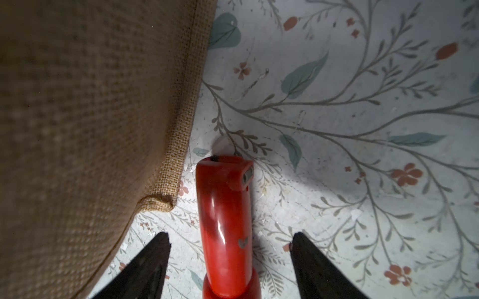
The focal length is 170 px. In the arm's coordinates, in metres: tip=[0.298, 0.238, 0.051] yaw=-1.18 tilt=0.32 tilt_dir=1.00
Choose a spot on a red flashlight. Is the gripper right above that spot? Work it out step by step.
Red flashlight: at (223, 219)
Spot straight below the gripper: (235, 233)
Error right in the image ≈ -0.007 m
Error up in the image ≈ 0.008 m
Image right, in the arm's axes = (cos(yaw), sin(yaw)) = (cos(-1.18), sin(-1.18)) = (0.381, -0.925)
Image up, in the arm's axes = (-sin(yaw), cos(yaw)) = (0.925, 0.381)
Move = error right · image right + error up · image up = -0.007 · (0.381, -0.925) + 0.008 · (0.925, 0.381) = (0.005, 0.010) m
New position = tip + move = (0.298, 0.238) + (0.005, 0.010) = (0.303, 0.248) m
Length of the move = √(0.005² + 0.010²) = 0.011 m
Lined up (within 0.02 m)? 0.011 < 0.02, so yes
